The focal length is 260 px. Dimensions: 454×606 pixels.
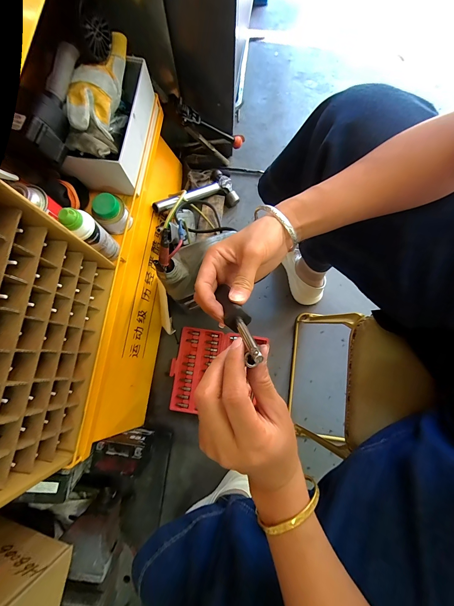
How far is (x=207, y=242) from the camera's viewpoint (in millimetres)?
527

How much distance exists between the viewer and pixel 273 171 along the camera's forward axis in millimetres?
493

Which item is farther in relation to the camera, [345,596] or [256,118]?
[256,118]

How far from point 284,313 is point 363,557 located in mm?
579

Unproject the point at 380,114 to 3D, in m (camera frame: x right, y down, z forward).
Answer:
(0.179, -0.220, 0.299)

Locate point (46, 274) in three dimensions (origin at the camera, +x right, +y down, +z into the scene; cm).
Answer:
(-27.2, -4.2, 38.4)

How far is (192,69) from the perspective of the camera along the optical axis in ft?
2.365

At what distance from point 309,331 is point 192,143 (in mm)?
692

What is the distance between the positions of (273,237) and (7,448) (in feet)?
1.450

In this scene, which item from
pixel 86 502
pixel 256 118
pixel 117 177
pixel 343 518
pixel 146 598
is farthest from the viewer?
pixel 256 118

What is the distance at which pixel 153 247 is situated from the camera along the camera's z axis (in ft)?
2.358

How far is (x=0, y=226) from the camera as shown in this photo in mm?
310

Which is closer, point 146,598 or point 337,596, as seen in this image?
point 337,596

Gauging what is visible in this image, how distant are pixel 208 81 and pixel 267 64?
1.371 ft

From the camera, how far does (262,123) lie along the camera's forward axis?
3.031ft

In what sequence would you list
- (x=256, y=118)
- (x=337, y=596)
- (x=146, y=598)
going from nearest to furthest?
(x=337, y=596) < (x=146, y=598) < (x=256, y=118)

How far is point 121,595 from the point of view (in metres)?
0.625

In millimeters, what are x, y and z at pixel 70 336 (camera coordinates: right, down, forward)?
(-282, 60, 461)

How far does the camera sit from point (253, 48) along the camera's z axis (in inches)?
38.18

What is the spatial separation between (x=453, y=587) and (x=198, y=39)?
3.510 ft

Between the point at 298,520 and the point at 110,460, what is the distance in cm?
53.1

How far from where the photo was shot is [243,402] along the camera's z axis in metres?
0.161

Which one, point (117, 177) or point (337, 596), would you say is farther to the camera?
point (117, 177)
